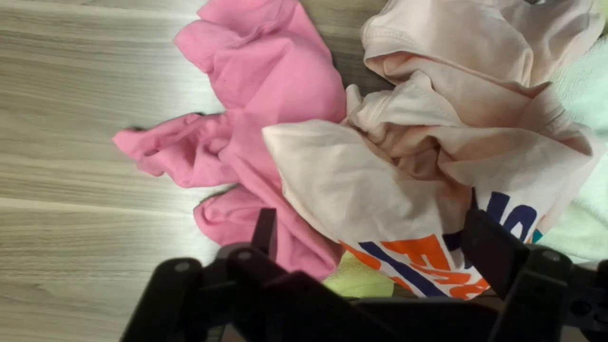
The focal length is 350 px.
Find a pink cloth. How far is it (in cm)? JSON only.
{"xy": [254, 45], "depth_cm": 23.8}
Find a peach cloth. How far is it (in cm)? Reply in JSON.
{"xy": [461, 141], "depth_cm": 22.0}
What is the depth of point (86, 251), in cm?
33.5
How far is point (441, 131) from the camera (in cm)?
22.1
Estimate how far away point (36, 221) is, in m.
0.327
